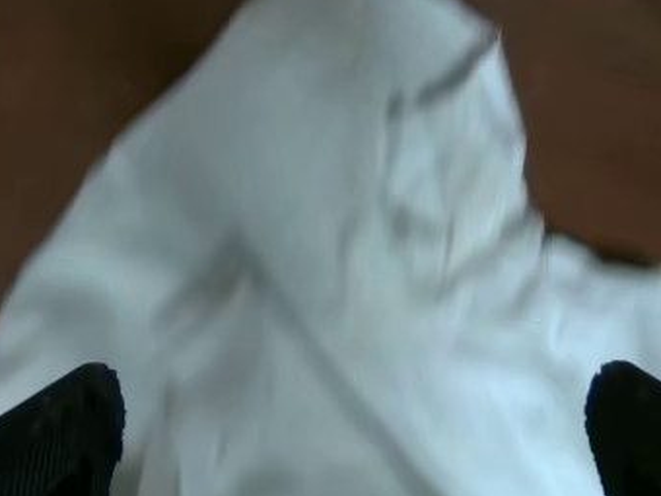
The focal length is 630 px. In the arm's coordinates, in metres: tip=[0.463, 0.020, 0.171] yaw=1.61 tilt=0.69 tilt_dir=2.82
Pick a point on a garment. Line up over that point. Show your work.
Garment: at (325, 296)
Going straight down, the gripper lands at: (234, 325)
Gap right in the image ≈ 0.040 m
Gap up in the image ≈ 0.012 m
Image right, in the arm's axes = (cos(yaw), sin(yaw)) = (cos(1.61), sin(1.61)) = (-0.039, 0.999)
Image up, in the arm's axes = (-sin(yaw), cos(yaw)) = (-0.999, -0.039)
Move = gap right × image right + gap up × image up = 0.040 × (-0.039, 0.999) + 0.012 × (-0.999, -0.039) = (-0.014, 0.039) m
Goal = tip + move = (0.463, 0.020) + (-0.014, 0.039) = (0.449, 0.059) m
Distance to move = √((-0.014)² + 0.039²) = 0.041 m
Already lined up (within 0.02 m)? 0.041 ≥ 0.02, so no
